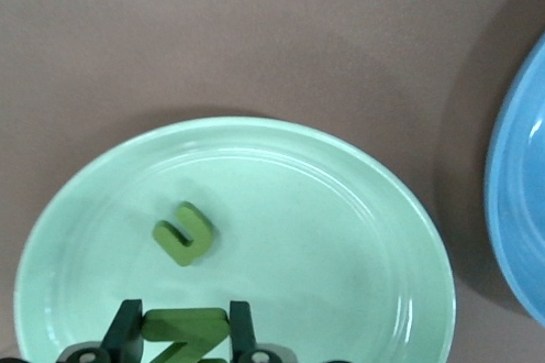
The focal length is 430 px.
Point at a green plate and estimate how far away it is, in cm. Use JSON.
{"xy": [333, 252], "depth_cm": 20.3}
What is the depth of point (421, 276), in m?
0.191
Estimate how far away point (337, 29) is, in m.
0.179
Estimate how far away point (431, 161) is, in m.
0.194
